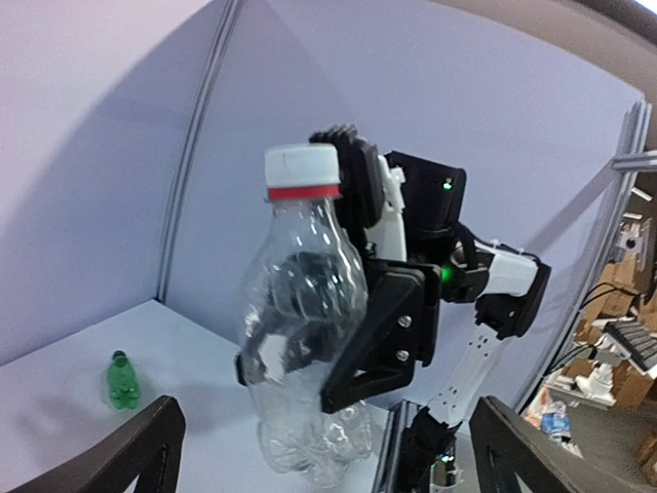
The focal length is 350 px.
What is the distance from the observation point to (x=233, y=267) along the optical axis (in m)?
0.873

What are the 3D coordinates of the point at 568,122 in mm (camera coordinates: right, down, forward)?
(534, -263, 613)

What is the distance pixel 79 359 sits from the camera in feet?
1.848

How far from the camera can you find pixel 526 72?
62.1 cm

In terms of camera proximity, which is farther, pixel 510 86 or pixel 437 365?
pixel 437 365

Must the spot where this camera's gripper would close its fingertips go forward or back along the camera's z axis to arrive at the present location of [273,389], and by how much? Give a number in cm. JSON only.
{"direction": "forward", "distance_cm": 5.2}

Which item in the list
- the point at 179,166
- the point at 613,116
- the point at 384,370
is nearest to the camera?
the point at 384,370

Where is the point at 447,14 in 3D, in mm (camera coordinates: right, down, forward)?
(274, -514, 645)

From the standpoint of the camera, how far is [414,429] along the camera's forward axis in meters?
0.558

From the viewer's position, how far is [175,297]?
943 millimetres

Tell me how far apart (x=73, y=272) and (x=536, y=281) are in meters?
0.853

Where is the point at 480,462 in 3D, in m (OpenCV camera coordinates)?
(0.046, 0.066, 0.083)

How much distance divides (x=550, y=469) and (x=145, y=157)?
2.779 ft

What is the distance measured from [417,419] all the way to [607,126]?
749 millimetres

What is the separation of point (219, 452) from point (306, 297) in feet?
1.725

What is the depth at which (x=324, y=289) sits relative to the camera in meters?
0.142

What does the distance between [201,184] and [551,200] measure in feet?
2.776

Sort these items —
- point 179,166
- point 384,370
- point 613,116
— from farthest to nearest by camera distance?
point 179,166 → point 613,116 → point 384,370

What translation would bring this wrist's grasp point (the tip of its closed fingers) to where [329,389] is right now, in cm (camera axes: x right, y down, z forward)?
(0.1, 0.7, 4.0)

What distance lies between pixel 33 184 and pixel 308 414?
612 millimetres

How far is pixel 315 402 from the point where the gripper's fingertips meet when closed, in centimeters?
5.9

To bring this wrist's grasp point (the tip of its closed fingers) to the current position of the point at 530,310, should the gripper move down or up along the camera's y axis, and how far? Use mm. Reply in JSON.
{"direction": "down", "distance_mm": 49}

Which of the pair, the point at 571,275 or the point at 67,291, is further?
the point at 571,275

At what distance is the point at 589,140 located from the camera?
1.981 feet

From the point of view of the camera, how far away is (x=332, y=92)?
0.745 meters

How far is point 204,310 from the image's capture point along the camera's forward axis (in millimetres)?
918

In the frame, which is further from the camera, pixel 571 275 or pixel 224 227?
pixel 224 227
